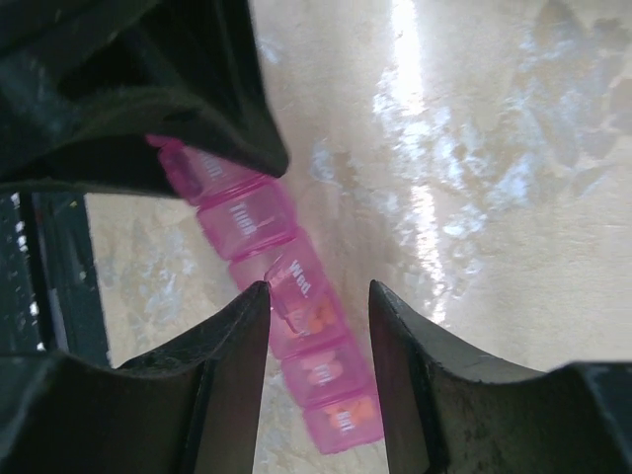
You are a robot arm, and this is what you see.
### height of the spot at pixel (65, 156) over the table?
Roughly 95 millimeters.

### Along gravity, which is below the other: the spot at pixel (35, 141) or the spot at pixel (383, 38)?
The spot at pixel (383, 38).

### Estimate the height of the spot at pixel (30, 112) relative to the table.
Roughly 160 millimeters.

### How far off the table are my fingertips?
Roughly 63 millimeters.

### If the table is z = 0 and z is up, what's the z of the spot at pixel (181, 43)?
Roughly 103 millimeters.

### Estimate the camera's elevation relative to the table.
Roughly 210 millimeters.

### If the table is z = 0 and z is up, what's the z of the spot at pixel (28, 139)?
Roughly 158 millimeters.

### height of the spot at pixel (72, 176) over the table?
Roughly 94 millimeters.

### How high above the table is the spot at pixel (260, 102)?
Roughly 66 millimeters.

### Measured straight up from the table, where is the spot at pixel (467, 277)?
Roughly 0 millimeters.

